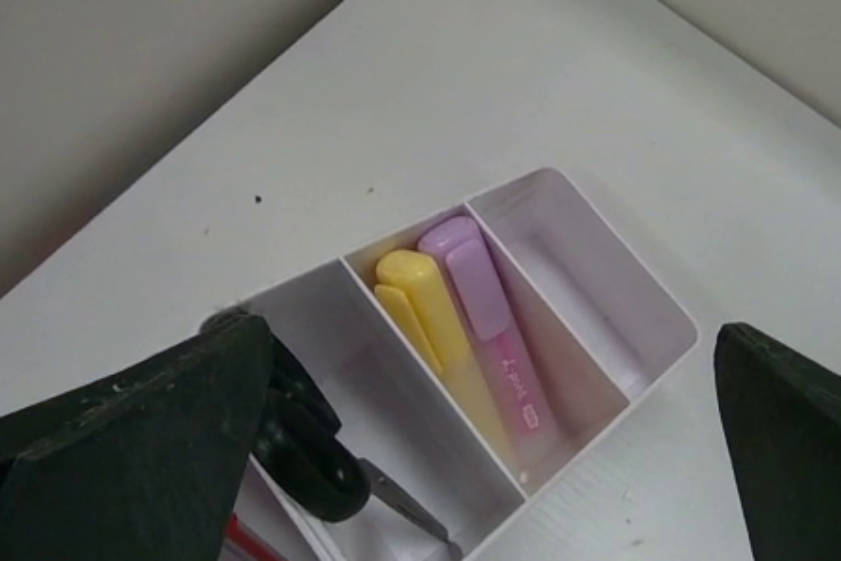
For someone facing the lens head-on, which arm, right or left, would have to reach across their body to touch the white organiser near (604, 328)? -> right
To bring the white organiser near (604, 328) to the middle of the view, should the image content be dragged right or left? -> left
